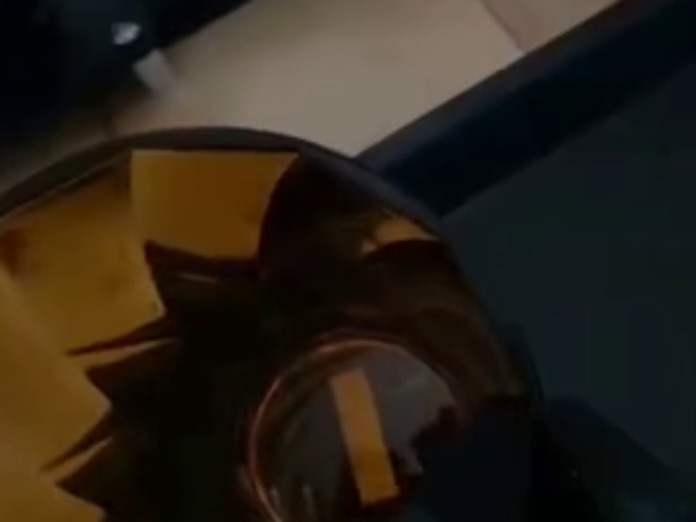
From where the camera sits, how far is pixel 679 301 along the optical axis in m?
0.205

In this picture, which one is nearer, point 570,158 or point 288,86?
point 570,158

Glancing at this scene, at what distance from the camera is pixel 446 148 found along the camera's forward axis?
9.49 inches

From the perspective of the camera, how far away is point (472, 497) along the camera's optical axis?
0.243 feet

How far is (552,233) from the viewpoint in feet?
0.747

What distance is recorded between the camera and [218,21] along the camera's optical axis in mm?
320

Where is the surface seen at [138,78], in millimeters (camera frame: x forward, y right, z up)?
(316, -73, 65)

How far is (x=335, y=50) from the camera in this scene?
296 mm

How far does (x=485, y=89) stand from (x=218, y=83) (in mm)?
105

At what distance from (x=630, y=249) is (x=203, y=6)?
0.185 m

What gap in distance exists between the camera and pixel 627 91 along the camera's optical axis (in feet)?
0.784

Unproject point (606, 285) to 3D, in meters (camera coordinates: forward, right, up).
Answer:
(0.214, 0.068, -0.006)

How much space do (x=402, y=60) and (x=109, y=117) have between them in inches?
4.21

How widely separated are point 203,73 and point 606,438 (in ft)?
0.818

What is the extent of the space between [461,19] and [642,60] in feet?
0.230

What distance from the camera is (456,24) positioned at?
11.18 inches

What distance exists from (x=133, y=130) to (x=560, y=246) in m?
0.161

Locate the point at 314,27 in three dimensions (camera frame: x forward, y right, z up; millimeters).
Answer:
(305, -11, 82)

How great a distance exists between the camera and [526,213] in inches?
9.18
